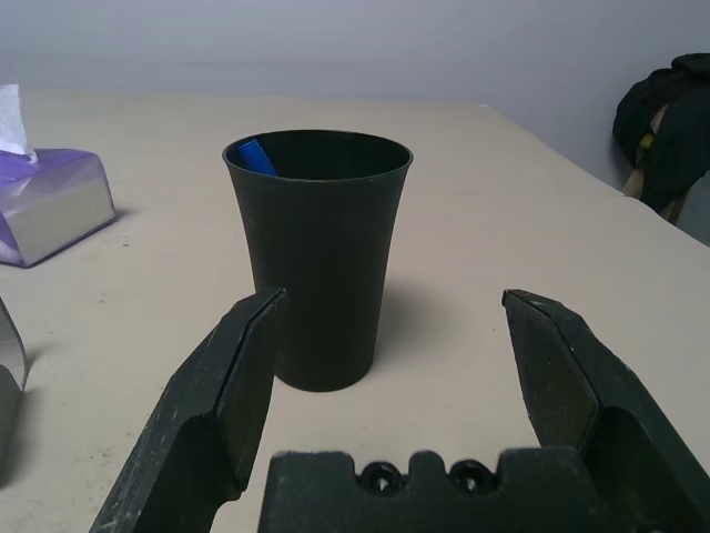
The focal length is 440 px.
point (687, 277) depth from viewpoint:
14 inches.
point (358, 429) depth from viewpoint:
8 inches.
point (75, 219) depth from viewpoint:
14 inches.
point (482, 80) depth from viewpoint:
53 inches.
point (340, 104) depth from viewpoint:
39 inches.
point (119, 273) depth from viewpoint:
13 inches.
